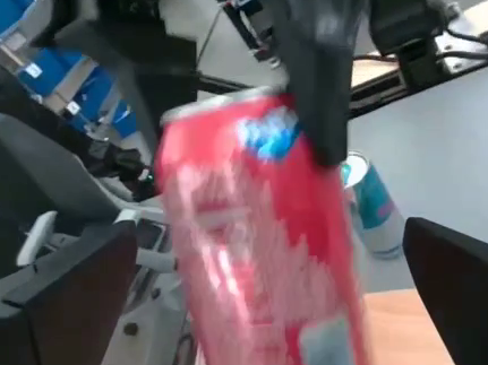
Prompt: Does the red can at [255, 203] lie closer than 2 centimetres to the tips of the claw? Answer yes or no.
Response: Yes

